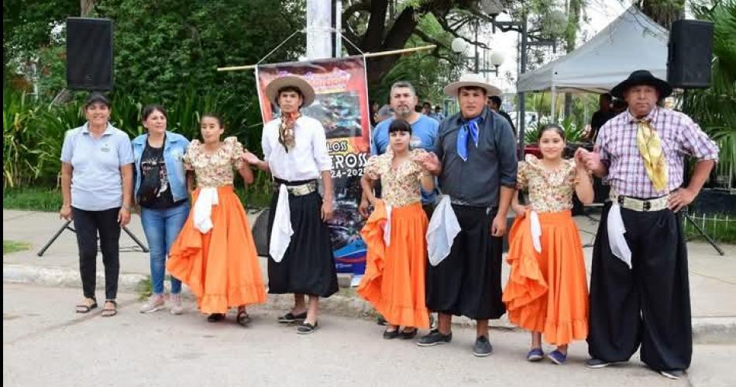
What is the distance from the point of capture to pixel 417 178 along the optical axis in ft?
19.5

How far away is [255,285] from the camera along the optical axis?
6.40 metres

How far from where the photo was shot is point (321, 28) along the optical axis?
26.1ft

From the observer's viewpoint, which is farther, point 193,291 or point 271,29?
point 271,29

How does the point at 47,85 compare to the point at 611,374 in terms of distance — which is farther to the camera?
the point at 47,85

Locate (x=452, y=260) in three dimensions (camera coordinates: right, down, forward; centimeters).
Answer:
(59, 47, 571)

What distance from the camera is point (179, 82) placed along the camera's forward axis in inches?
539

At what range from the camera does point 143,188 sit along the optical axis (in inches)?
258

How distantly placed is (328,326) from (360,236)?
1.04 m

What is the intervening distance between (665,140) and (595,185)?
684 cm

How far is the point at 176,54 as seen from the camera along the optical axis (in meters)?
13.4

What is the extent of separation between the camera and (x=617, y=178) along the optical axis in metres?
5.29

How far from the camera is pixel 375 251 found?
6008 mm

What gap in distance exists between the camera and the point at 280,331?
20.9 ft

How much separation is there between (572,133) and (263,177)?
7.62 metres

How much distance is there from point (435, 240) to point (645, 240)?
4.56ft

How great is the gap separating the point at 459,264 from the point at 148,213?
263 cm

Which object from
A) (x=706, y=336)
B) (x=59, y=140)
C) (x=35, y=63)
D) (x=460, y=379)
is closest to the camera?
(x=460, y=379)

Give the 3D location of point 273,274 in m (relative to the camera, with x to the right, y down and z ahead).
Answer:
(-0.74, 0.63, 6.41)

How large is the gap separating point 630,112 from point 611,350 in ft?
5.11

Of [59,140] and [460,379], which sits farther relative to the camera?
[59,140]

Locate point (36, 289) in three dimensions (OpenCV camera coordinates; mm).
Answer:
(-3200, 928, 7895)

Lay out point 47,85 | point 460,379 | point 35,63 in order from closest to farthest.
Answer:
point 460,379 < point 47,85 < point 35,63
